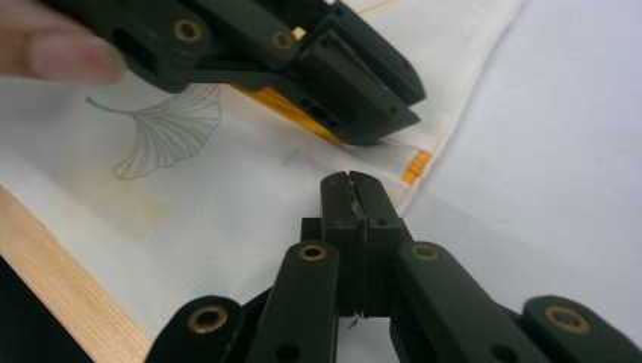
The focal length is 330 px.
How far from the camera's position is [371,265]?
0.240 ft

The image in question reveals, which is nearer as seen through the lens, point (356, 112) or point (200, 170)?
point (356, 112)

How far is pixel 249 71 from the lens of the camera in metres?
0.087

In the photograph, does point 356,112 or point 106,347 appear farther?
point 106,347

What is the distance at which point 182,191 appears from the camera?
13.5cm

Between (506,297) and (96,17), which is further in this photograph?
(506,297)

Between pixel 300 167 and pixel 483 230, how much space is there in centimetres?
6.8

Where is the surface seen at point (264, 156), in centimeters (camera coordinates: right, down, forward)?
(-2.2, -1.0, 13.2)

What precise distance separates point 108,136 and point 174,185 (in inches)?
1.69

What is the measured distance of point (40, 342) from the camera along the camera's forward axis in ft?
0.443

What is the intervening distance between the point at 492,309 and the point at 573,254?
6.8 cm

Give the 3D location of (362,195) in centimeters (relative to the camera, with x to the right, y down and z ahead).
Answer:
(1.1, 0.3, 8.5)

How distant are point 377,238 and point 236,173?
0.077 m

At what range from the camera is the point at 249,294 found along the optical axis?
0.109m

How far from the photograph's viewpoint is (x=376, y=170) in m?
0.122

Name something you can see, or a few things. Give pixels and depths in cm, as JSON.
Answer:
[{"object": "cloth", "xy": [229, 198], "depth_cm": 13.0}]

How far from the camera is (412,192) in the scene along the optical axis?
0.379ft

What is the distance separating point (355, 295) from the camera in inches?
2.90
